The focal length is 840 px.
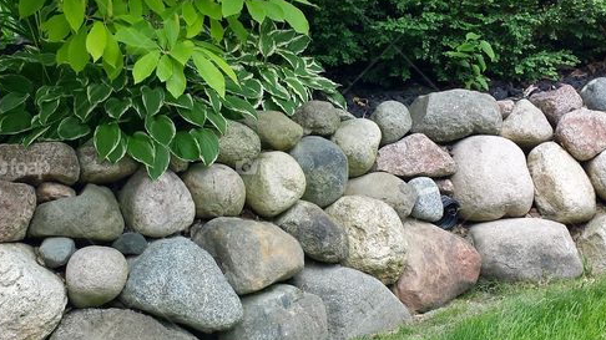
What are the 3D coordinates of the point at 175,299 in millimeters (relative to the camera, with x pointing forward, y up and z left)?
(3011, -465, 461)

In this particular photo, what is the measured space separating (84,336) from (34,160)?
664mm

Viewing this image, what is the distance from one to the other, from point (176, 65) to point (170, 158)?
1.51ft

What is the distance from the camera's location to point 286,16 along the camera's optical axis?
10.2 feet

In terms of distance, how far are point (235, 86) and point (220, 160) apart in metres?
0.35

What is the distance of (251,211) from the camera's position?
3530mm

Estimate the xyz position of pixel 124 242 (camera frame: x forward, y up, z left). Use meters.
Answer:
(3.07, -0.27, 0.66)

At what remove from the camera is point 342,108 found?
13.2 ft

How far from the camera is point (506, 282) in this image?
404 cm

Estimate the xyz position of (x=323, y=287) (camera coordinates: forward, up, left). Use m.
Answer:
(3.54, -0.49, -0.08)

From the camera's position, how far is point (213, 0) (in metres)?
3.21

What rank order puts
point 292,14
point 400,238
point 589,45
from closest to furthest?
point 292,14, point 400,238, point 589,45

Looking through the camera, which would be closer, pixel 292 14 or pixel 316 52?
pixel 292 14

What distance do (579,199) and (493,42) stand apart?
0.89 meters

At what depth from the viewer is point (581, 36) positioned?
456 centimetres

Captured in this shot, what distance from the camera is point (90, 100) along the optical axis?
123 inches

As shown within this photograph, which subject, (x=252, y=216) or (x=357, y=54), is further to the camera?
(x=357, y=54)

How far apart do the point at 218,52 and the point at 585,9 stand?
2.14 m

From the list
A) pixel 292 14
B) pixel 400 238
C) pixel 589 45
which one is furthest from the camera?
pixel 589 45

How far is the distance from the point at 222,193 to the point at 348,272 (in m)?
0.68

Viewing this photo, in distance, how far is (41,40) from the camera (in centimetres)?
354

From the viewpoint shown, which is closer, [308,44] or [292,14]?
[292,14]

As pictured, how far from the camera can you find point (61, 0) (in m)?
2.90
